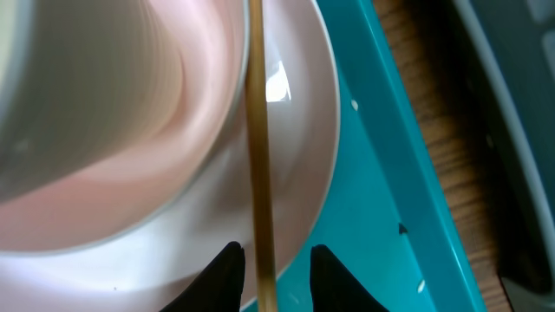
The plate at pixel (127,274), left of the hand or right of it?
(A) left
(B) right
(A) left
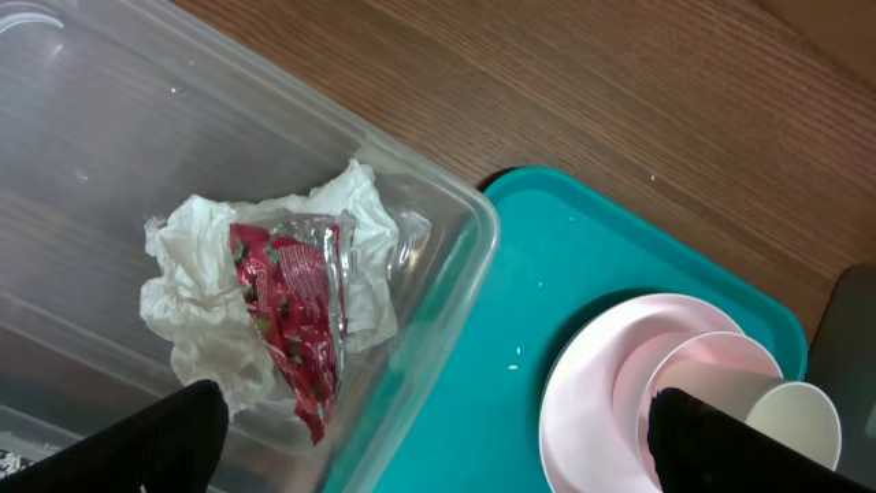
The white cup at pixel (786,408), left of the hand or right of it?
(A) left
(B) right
(B) right
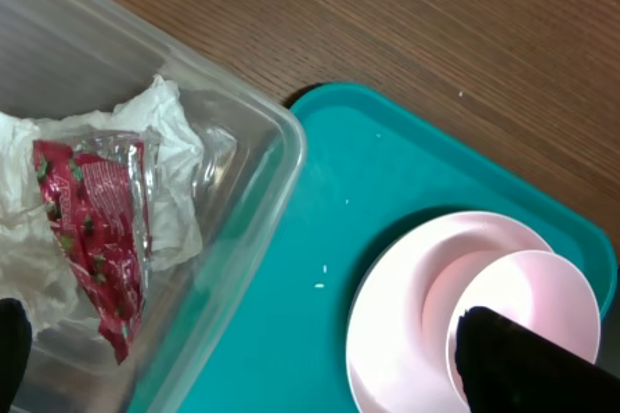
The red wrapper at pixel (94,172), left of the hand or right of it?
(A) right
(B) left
(B) left
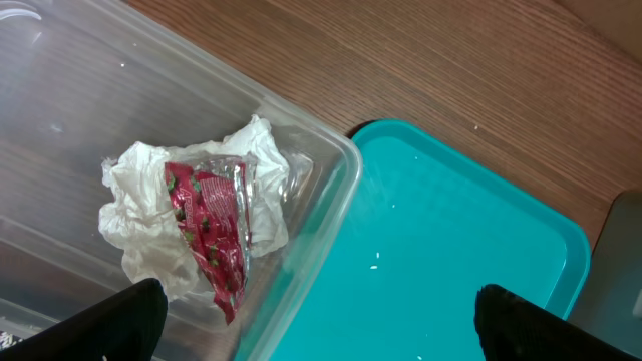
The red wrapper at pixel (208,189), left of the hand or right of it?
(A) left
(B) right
(A) left
